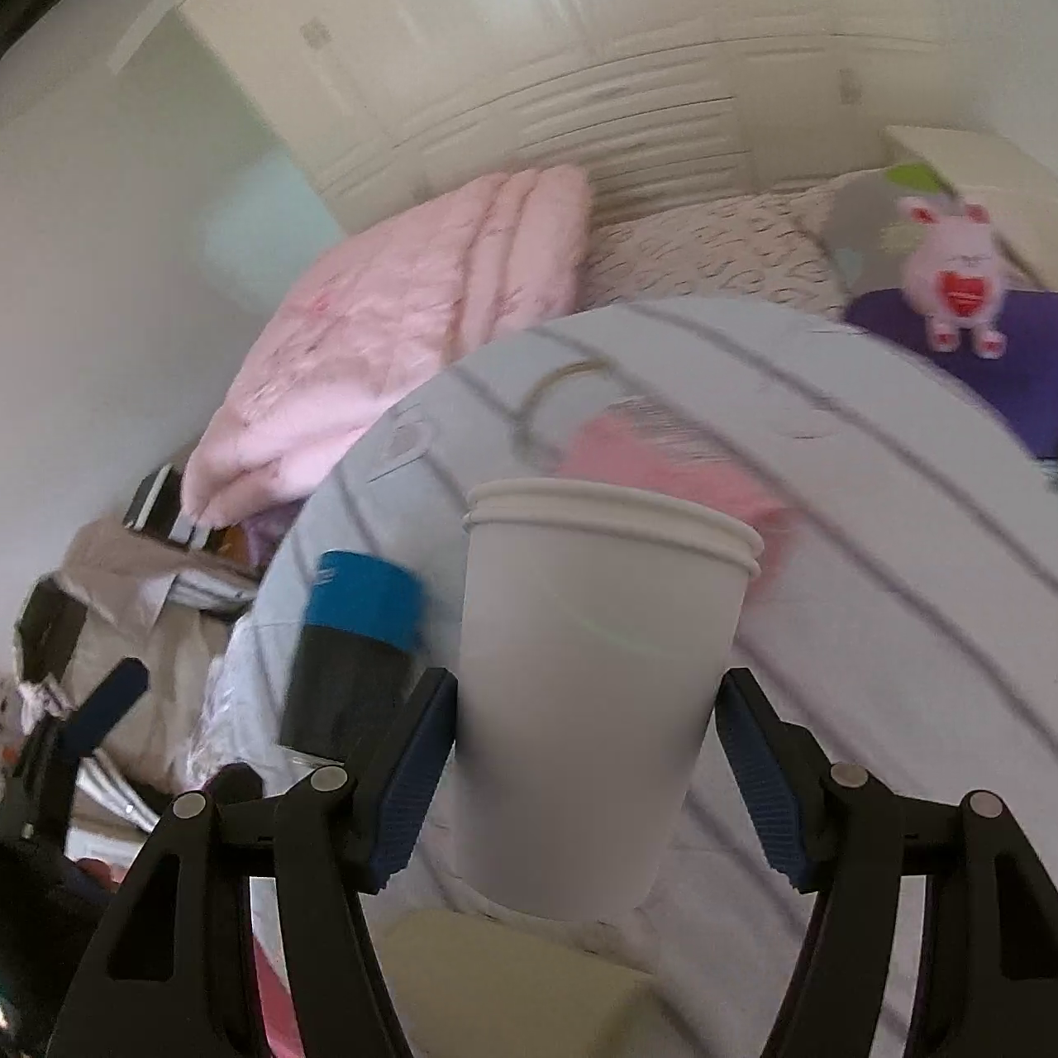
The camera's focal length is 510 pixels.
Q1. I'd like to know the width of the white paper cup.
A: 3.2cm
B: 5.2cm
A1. B

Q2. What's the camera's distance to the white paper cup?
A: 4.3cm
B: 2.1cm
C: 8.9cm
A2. C

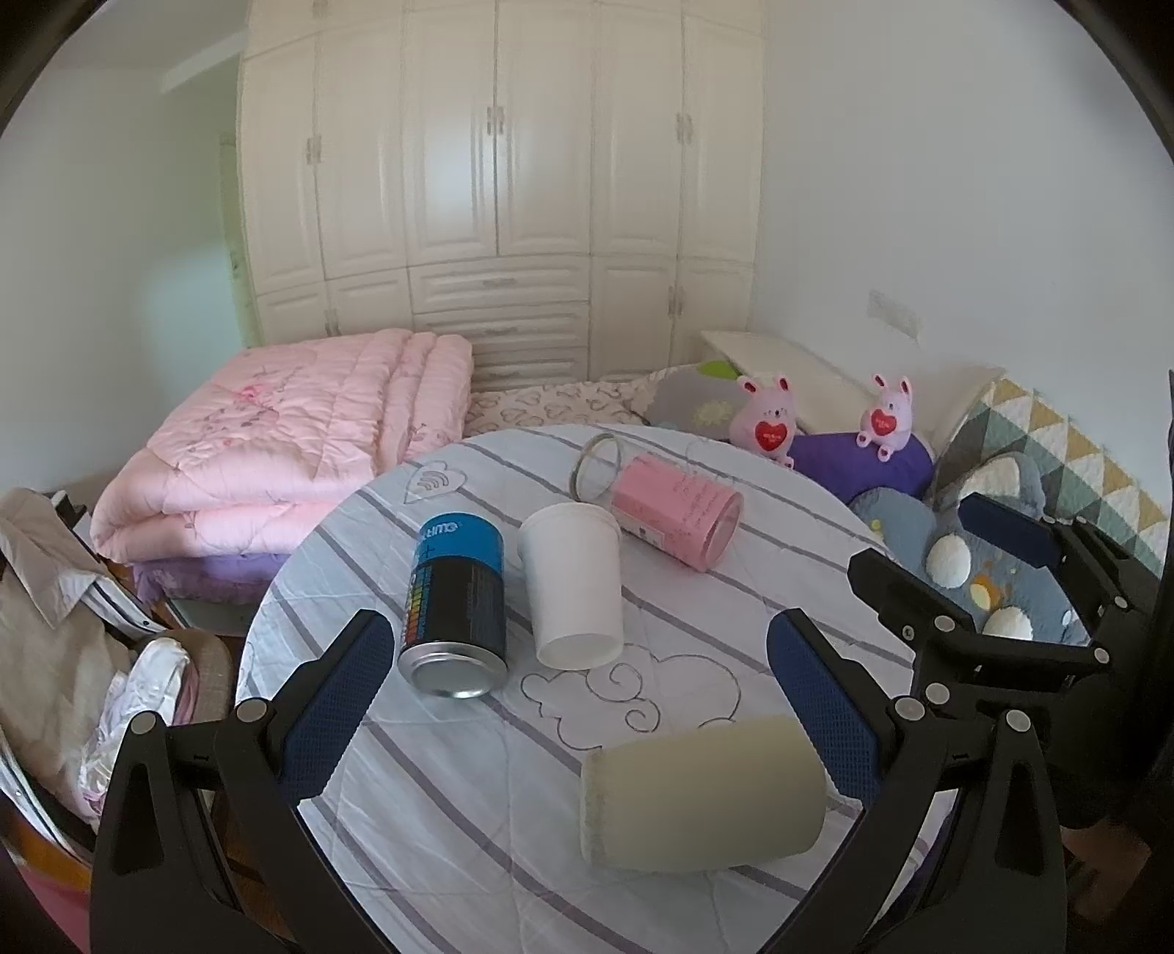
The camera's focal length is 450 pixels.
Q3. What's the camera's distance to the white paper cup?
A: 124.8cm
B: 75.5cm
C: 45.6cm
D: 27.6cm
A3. D

